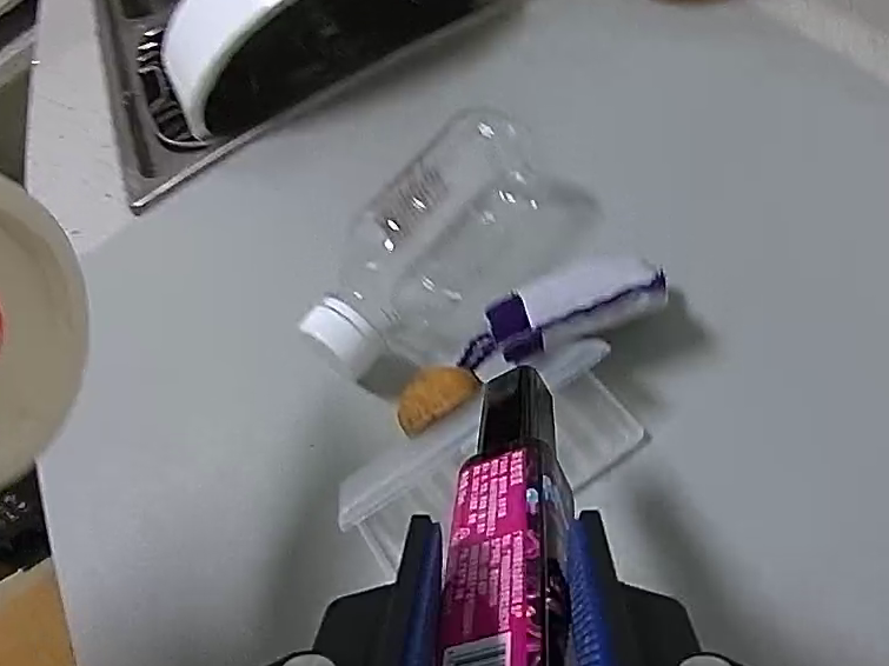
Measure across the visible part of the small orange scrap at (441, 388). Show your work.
Actual span ≈ 3.3 cm
Edge pixels: (395, 418), (469, 371)
Span in pixels = √((469 - 395)² + (418 - 371)²) = 88 px
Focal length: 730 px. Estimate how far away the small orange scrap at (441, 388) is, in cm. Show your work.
Distance = focal length · actual span / span in pixels = 730 · 3.3 / 88 = 27.4 cm
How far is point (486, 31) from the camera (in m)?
0.45
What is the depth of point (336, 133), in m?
0.42
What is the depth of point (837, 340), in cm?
27.3
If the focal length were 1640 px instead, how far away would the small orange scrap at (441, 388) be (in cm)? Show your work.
Distance = focal length · actual span / span in pixels = 1640 · 3.3 / 88 = 61.5 cm
